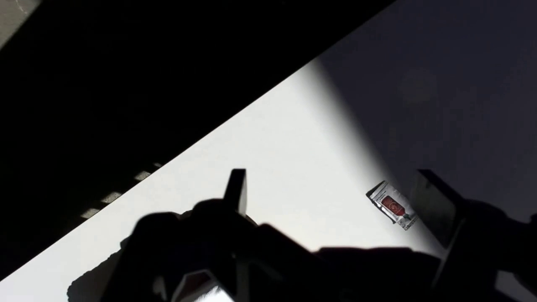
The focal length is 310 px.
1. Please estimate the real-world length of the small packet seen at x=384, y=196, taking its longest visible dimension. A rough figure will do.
0.08 m
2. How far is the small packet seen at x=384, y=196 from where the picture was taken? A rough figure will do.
0.45 m
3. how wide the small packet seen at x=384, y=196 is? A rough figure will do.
0.04 m
